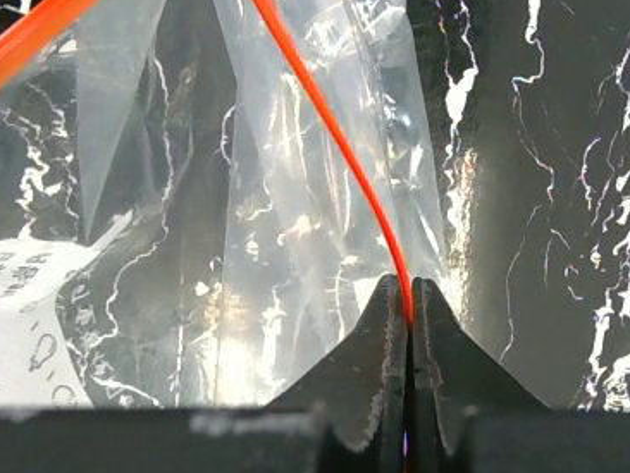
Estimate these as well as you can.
Input: am i right that the surface at column 517, row 394 is further from camera than the surface at column 198, row 389
(Y/N)
Output: N
Input: How far is the surface at column 190, row 43 from me, looking through this camera?
Output: roughly 30.2cm
Input: i need the depth for the surface at column 152, row 353
Output: roughly 32.9cm
Input: Where along the depth axis is the surface at column 493, row 69, counting from the camera?
Output: roughly 32.7cm
Input: What's the spatial distance between the surface at column 198, row 389 and the surface at column 517, row 394?
Output: roughly 26.9cm
Input: Where along the depth axis is the surface at column 513, row 81, counting from the camera?
Output: roughly 33.1cm
Input: What is the direct line distance between the surface at column 493, row 69 and the surface at column 152, row 353?
Output: roughly 21.4cm
Input: camera to the surface at column 274, row 107 distance pls
Output: roughly 31.5cm
